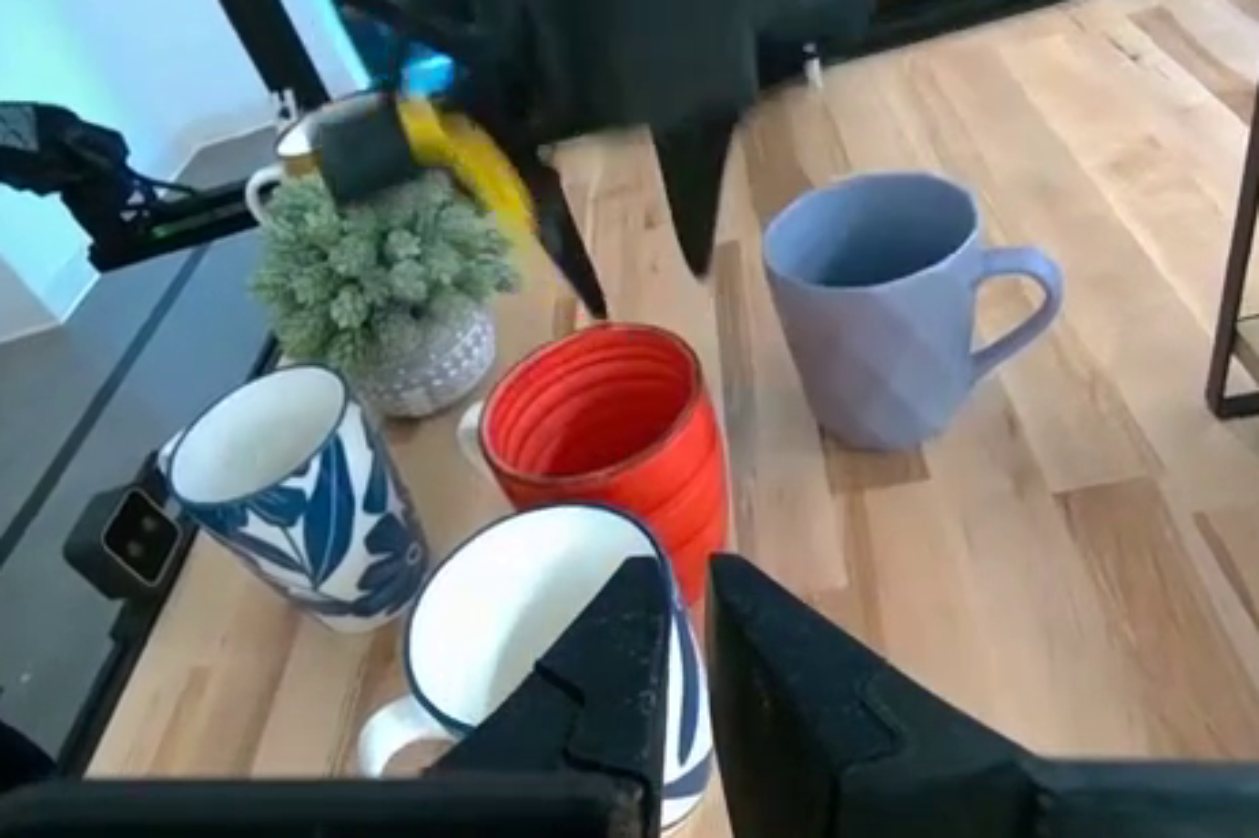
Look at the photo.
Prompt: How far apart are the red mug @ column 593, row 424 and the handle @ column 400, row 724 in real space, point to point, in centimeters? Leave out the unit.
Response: 15.8

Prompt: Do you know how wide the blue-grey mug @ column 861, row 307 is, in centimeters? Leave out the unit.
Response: 11.4

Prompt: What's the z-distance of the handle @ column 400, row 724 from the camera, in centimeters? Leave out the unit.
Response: 26.3

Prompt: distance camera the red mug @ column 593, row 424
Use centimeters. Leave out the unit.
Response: 37.9

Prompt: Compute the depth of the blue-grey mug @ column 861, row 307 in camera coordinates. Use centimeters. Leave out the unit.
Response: 34.5

